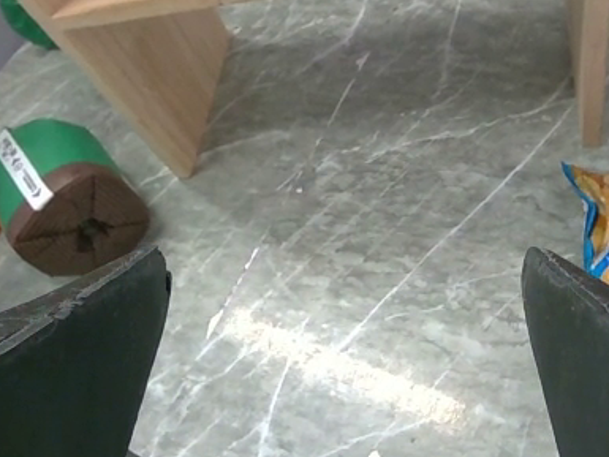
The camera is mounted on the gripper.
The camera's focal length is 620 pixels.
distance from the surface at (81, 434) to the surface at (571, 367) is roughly 8.8 cm
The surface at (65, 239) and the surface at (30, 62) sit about 39.5 cm from each other.
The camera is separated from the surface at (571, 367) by 11.3 cm.
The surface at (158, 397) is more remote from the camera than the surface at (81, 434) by 41.3 cm.
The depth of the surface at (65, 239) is 55.3 cm.
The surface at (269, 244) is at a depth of 56.2 cm.
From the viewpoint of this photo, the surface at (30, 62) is 83.7 cm away.
